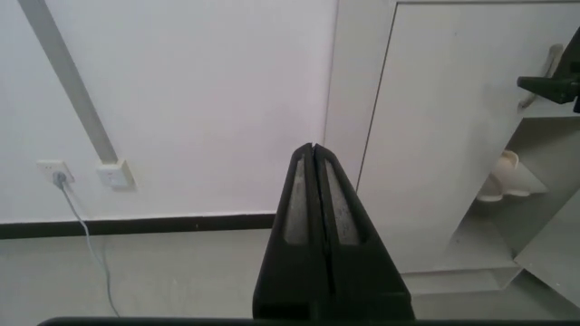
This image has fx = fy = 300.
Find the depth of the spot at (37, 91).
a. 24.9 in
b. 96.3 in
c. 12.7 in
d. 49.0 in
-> a.
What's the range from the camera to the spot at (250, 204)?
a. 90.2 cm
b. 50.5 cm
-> a.
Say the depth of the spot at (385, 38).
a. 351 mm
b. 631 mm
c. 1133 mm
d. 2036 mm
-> a.
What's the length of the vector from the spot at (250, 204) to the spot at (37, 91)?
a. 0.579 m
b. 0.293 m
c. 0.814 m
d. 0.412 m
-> a.
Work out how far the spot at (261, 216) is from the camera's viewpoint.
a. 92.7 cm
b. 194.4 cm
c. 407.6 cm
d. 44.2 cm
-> a.
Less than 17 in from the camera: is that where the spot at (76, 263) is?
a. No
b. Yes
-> a.
